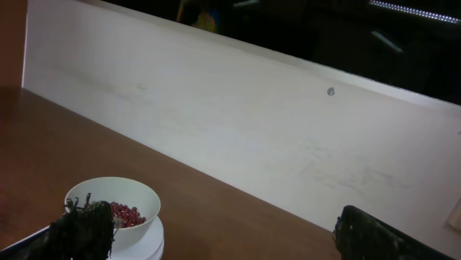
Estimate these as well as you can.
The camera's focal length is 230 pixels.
The approach depth from the fingertips to the white bowl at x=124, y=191 is about 22.7 centimeters.
Taken left-right from the claw, the white bowl is located 16.9 centimeters to the left.
